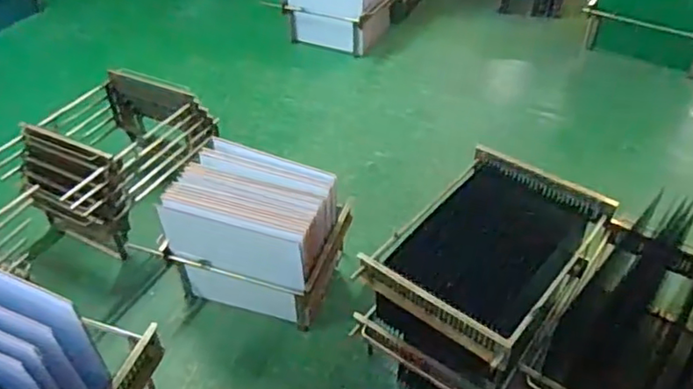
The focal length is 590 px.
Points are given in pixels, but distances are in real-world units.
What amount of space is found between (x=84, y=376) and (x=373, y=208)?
1.534 meters

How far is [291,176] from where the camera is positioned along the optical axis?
179.2 centimetres

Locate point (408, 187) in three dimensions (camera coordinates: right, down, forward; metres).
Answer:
(0.252, -0.031, 2.457)

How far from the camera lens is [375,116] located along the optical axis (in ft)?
8.816

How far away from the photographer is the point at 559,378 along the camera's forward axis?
160.0cm

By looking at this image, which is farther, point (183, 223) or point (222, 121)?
point (222, 121)

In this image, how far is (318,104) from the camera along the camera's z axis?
2.780 metres

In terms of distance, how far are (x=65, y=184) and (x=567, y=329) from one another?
5.327 feet

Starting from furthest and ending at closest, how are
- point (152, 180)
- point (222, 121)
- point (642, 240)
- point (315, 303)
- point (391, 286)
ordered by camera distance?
point (222, 121), point (152, 180), point (315, 303), point (642, 240), point (391, 286)

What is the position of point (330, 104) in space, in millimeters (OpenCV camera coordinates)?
(-80, -431, 2843)

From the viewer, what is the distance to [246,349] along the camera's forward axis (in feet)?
6.254

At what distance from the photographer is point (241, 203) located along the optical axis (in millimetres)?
1750

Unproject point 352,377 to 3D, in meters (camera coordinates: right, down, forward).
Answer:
(0.016, 0.547, 1.785)

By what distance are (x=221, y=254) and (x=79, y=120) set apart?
1.016 m

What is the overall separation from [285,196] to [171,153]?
709 millimetres

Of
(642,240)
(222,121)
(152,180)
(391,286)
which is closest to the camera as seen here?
(391,286)

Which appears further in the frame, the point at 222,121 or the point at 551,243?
the point at 222,121

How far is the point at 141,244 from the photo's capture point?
7.131 ft

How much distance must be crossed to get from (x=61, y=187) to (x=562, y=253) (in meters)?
1.615

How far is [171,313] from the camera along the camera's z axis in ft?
6.583

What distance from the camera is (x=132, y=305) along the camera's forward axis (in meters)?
1.987

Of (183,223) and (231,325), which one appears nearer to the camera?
(183,223)

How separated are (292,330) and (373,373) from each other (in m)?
0.334
